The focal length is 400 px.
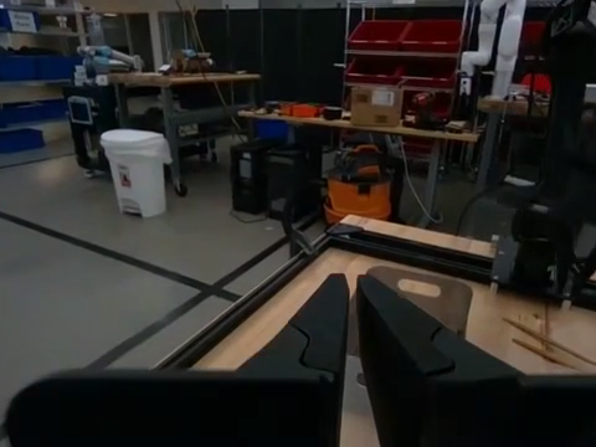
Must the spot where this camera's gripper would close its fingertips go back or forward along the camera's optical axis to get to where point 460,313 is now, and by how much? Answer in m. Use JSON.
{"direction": "forward", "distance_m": 0.414}

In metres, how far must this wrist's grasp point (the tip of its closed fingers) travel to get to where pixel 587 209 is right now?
0.366

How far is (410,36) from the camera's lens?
163.81 inches

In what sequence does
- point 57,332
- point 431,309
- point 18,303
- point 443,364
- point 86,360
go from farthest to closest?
1. point 18,303
2. point 57,332
3. point 86,360
4. point 431,309
5. point 443,364

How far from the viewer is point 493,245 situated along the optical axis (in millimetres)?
791

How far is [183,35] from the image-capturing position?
5167 mm

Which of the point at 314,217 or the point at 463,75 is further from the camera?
the point at 314,217

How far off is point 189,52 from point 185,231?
2.078 meters

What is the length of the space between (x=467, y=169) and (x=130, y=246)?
118.16 inches

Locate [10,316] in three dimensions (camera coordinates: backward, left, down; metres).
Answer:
(-2.064, 1.431, 0.462)

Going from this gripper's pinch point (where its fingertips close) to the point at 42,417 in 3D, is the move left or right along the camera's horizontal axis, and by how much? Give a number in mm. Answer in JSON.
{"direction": "left", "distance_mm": 39}

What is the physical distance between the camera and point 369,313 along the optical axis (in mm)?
88

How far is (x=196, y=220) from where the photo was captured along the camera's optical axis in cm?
326.3

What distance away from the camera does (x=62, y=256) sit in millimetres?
2666

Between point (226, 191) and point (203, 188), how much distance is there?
0.914ft

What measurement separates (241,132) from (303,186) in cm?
171.7

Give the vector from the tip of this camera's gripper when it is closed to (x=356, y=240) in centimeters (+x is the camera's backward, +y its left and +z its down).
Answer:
(-70.0, -10.4, 1.4)

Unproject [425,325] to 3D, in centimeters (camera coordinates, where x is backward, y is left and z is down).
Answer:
(-7.3, -2.4, 1.9)

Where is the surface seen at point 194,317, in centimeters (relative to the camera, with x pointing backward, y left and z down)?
(-205.7, 52.1, 47.4)

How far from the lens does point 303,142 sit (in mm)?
3421

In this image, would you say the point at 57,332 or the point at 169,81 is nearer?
the point at 57,332

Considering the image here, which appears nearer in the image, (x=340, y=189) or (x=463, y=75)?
(x=463, y=75)

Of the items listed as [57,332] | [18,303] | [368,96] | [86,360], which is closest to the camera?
[86,360]

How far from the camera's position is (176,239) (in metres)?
2.932

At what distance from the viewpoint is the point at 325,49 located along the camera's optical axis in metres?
4.708

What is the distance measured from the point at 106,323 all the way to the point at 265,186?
1686 millimetres

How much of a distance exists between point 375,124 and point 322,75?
2.195m
